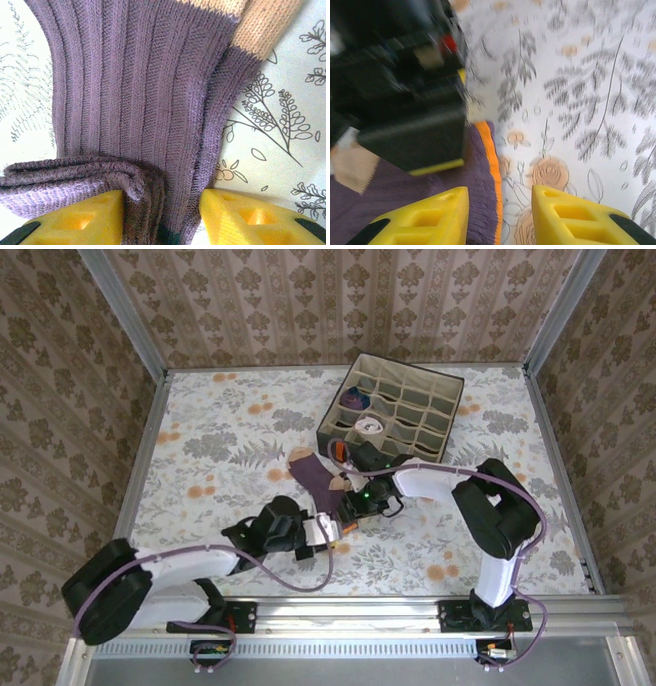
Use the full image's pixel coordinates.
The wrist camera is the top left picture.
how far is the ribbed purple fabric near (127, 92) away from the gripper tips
5.2 centimetres
